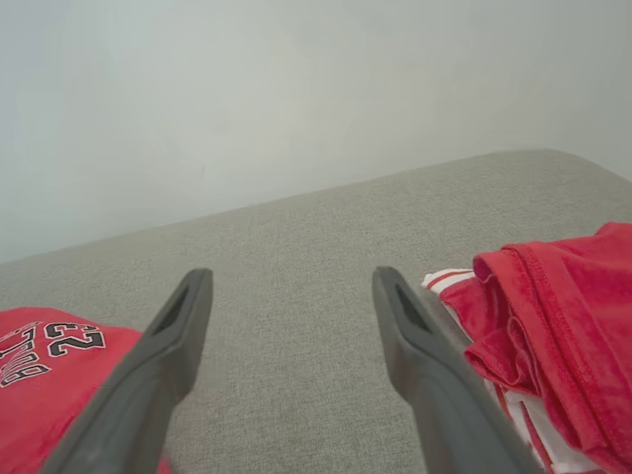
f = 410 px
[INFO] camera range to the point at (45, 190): 570 millimeters
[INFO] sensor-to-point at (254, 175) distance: 591 millimeters
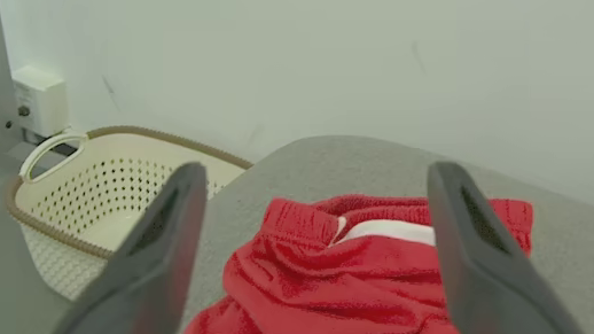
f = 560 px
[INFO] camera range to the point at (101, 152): 788 millimeters
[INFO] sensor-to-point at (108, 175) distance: 798 millimeters
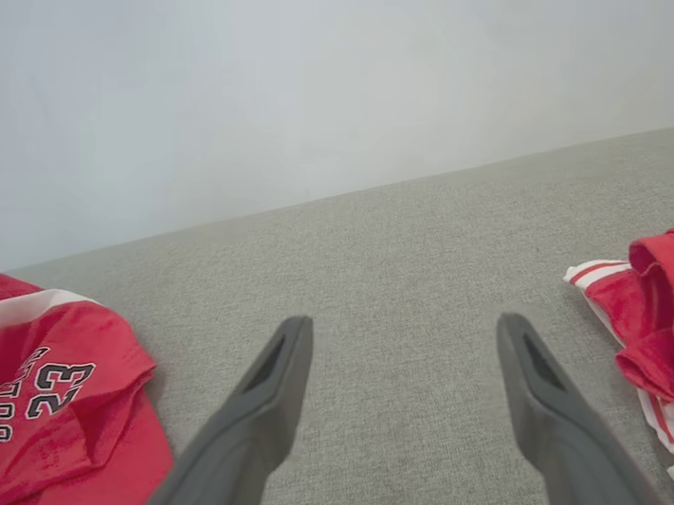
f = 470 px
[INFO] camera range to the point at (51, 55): 554 millimeters
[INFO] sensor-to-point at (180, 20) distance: 523 millimeters
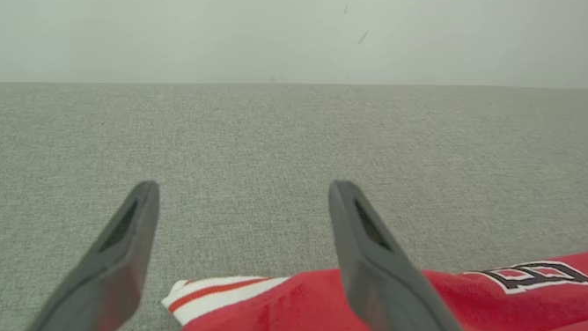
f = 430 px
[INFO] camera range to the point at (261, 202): 249 millimeters
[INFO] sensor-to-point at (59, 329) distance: 62 millimeters
